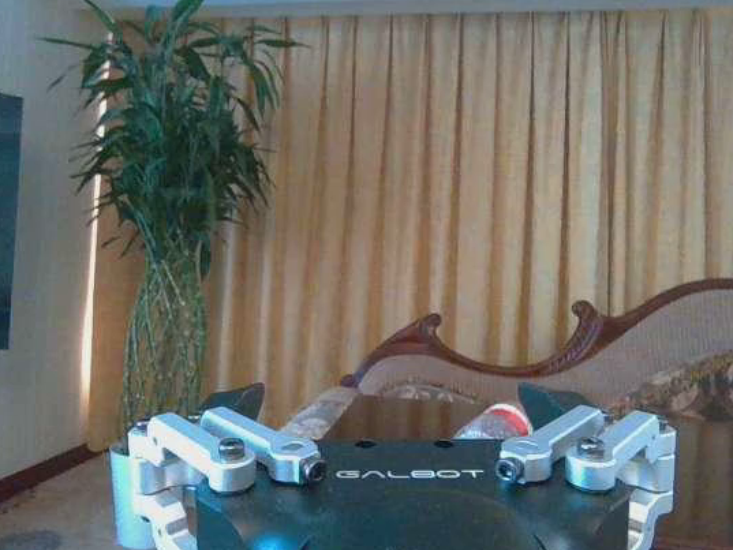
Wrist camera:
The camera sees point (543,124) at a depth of 254cm.
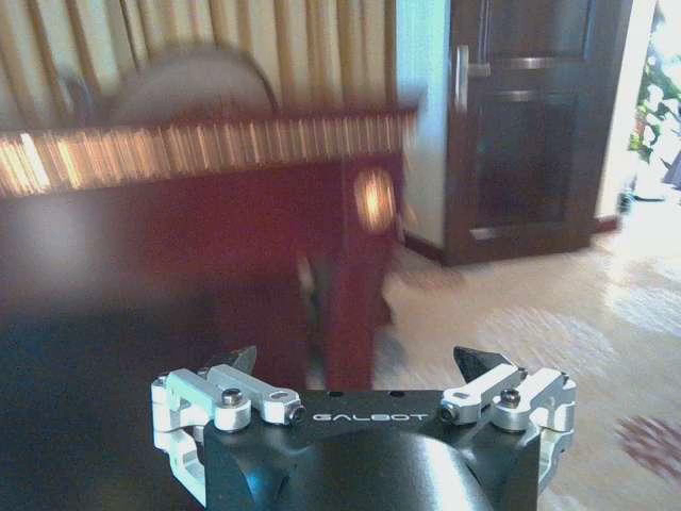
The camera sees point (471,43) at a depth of 165cm.
